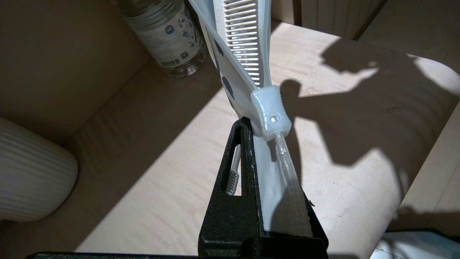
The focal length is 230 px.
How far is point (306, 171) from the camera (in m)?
0.210
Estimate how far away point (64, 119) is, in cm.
31.3
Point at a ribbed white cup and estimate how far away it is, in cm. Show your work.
Position in the image: (38, 166)
Endpoints: (38, 136), (38, 219)
Apparent span = 219 - 136 = 83 px
Physical span ≈ 9.3 cm
Depth = focal length × physical span / apparent span = 230 × 9.3 / 83 = 25.8 cm
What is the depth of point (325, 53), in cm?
26.9
